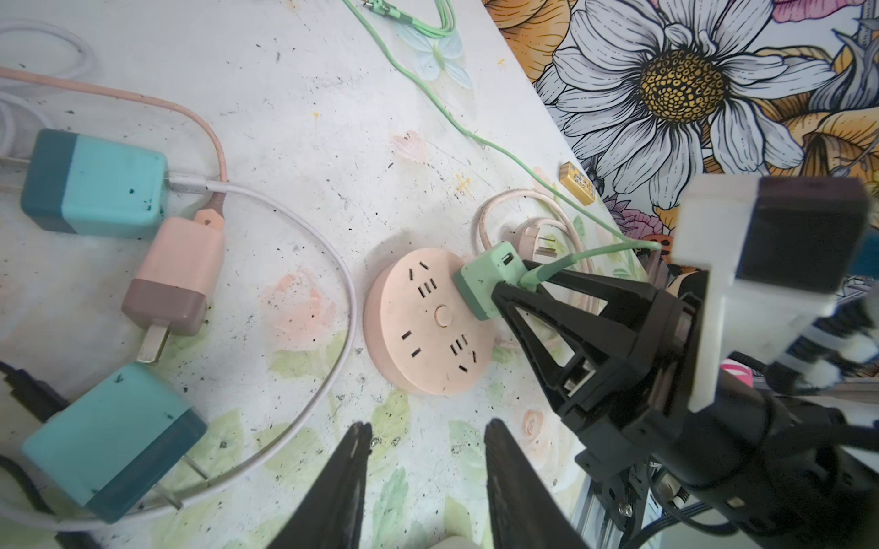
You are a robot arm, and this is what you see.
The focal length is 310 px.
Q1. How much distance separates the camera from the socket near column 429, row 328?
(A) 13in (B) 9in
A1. B

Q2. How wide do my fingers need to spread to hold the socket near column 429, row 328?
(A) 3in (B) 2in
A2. A

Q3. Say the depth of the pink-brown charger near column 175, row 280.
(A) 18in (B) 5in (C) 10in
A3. B

